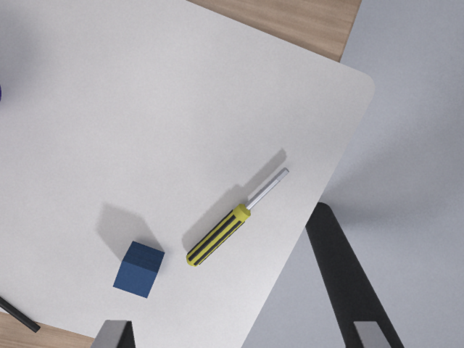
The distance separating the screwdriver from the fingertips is 12 cm.
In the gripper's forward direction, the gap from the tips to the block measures 10 cm.
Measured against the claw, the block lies left.
